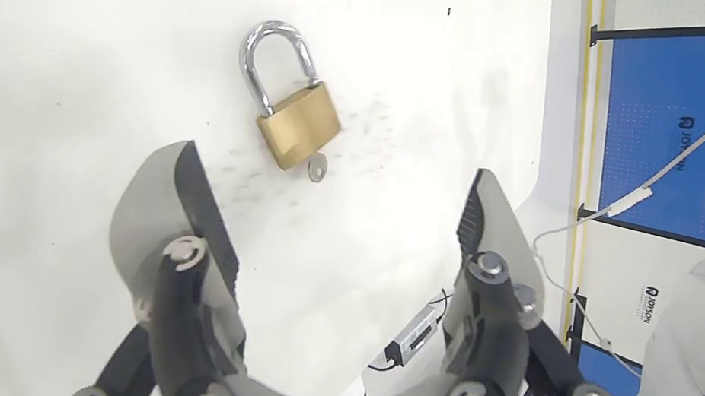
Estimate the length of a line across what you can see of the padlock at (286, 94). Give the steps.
Actual size ≈ 9.6 cm
Edges: (257, 24), (321, 176)
Apparent size = sqrt((321 - 257)^2 + (176 - 24)^2) = 165 px
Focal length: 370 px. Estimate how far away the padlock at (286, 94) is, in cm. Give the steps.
Depth = focal length * actual size / apparent size = 370 * 9.6 / 165 = 21.5 cm
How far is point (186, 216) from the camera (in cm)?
9.4
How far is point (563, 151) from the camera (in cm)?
260.8
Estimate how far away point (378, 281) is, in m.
0.308
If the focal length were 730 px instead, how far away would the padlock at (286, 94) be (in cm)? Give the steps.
Depth = focal length * actual size / apparent size = 730 * 9.6 / 165 = 42.5 cm
